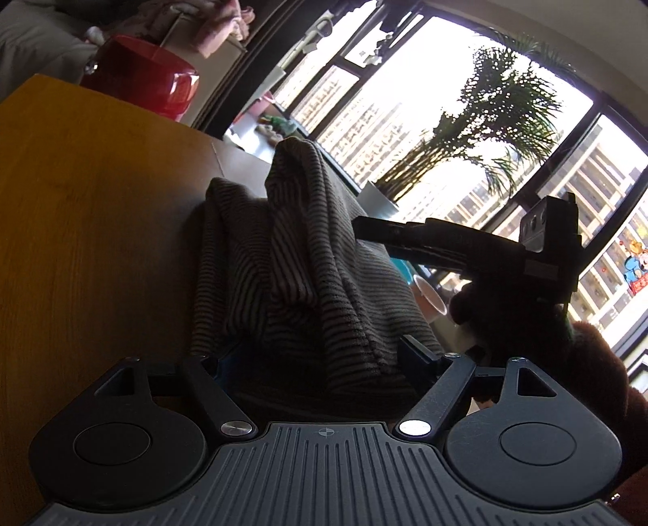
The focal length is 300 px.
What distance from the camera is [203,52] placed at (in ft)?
1.910

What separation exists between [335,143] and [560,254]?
2.978 meters

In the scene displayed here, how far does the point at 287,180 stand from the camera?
0.559ft

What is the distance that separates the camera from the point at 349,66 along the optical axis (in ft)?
9.158

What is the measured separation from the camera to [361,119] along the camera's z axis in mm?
2681

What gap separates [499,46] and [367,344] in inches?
107.34

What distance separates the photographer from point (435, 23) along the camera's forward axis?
211.0 centimetres

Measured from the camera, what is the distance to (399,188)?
80.19 inches

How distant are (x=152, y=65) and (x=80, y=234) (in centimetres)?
43.3

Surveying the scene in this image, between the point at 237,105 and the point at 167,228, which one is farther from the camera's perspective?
the point at 237,105

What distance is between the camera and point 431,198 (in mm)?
2114

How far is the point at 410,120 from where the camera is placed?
234.9cm

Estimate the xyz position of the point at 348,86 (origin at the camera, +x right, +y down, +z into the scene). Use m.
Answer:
(0.255, -1.910, 2.798)

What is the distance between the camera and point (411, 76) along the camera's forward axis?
2331mm

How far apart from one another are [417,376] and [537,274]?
0.450ft

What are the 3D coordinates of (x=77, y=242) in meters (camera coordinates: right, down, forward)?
(-0.135, -0.013, 0.124)

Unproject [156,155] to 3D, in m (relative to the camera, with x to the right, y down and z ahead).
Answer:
(-0.155, -0.103, 0.235)

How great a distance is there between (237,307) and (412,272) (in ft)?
6.627

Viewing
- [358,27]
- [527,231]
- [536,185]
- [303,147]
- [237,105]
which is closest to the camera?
[303,147]

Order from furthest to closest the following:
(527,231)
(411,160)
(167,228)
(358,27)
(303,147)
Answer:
(358,27)
(411,160)
(527,231)
(167,228)
(303,147)

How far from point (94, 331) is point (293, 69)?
4276mm

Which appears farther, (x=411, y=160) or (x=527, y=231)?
(x=411, y=160)

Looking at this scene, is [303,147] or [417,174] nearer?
[303,147]
